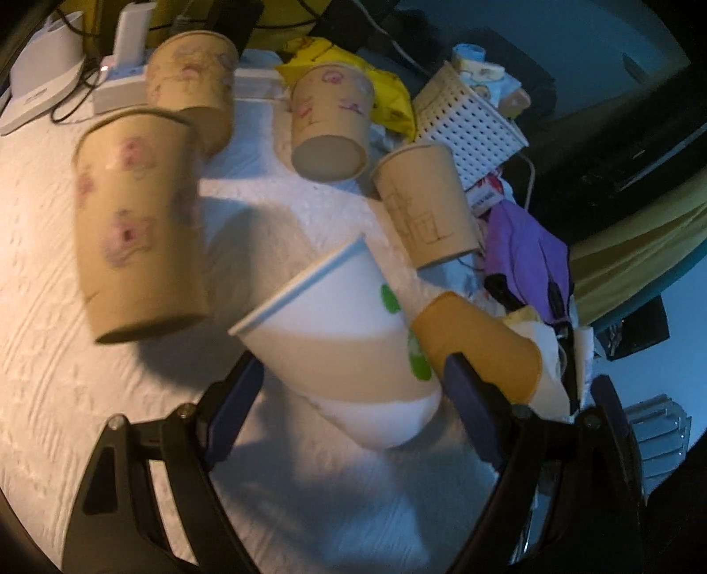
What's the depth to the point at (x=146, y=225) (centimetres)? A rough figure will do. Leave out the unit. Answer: 7
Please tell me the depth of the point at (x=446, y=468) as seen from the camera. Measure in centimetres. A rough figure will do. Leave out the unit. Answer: 16
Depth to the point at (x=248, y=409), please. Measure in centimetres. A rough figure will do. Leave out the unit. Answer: 9
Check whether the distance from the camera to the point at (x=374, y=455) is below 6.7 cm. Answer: No.
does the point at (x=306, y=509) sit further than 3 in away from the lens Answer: Yes.
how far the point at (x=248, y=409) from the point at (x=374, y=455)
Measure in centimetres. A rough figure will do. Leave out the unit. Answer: 9
